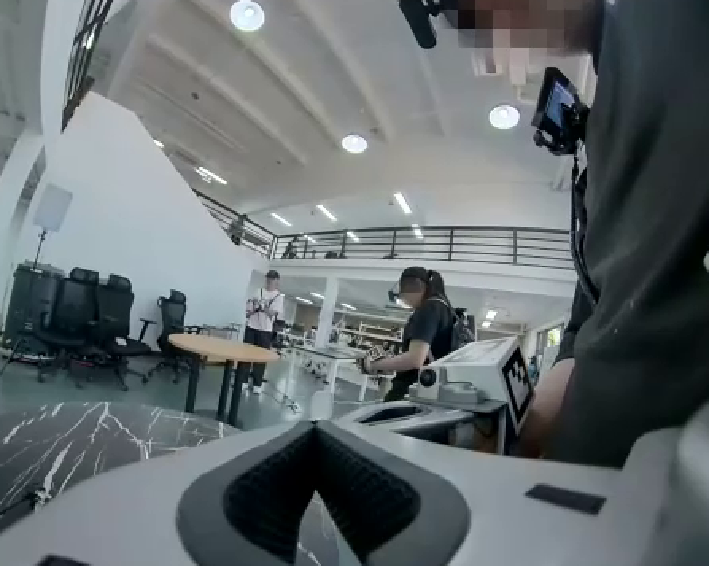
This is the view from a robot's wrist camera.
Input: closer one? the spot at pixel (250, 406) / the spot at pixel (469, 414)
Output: spot at pixel (469, 414)
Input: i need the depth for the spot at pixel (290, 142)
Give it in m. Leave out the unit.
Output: 5.70
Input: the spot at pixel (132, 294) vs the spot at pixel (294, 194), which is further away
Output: spot at pixel (294, 194)
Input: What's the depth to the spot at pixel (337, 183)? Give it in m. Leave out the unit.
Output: 6.19
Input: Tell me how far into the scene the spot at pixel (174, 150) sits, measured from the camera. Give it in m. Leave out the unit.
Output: 5.47
